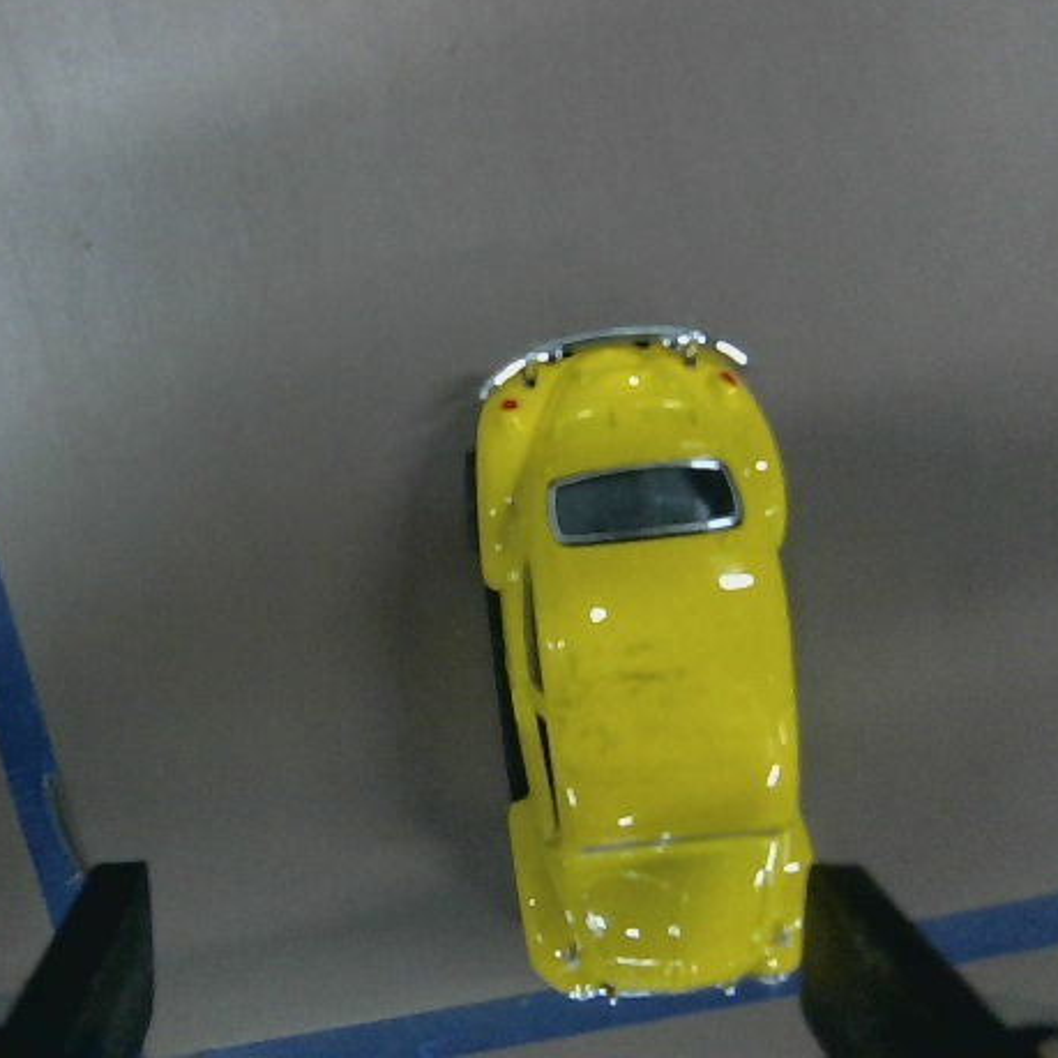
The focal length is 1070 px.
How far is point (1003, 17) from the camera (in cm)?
16.5
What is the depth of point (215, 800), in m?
0.194
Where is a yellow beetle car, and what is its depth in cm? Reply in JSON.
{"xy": [644, 690], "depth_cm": 15.3}
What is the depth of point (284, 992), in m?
0.199
